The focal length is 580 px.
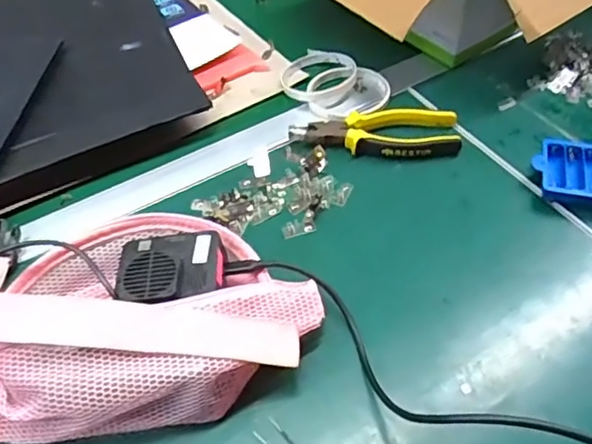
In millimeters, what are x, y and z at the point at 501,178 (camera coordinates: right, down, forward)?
(190, -40, 534)

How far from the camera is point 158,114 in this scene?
547 millimetres

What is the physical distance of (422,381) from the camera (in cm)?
41.5

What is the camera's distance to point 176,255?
419 millimetres

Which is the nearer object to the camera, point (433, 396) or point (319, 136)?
point (433, 396)

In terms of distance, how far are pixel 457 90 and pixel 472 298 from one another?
0.249 metres

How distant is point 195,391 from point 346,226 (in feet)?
0.679

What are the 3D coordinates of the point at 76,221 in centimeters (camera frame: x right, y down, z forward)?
(-19.8, 0.0, 51.8)

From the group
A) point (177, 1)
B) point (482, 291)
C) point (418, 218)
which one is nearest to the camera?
point (482, 291)

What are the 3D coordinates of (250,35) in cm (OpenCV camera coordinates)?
(-5.4, -22.2, 68.4)

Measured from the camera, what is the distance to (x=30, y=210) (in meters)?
0.512

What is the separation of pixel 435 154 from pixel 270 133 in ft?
0.535

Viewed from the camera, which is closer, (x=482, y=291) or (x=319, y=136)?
(x=482, y=291)

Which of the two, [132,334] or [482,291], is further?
[482,291]

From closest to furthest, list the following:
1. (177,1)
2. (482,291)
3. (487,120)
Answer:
(482,291) < (487,120) < (177,1)

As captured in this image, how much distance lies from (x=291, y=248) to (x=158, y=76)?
236mm

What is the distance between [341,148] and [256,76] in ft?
0.493

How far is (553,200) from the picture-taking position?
0.505 metres

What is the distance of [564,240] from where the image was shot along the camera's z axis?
49.5 cm

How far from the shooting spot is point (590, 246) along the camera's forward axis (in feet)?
1.600

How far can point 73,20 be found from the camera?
645 mm

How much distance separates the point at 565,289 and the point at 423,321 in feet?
0.392

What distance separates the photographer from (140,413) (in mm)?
368
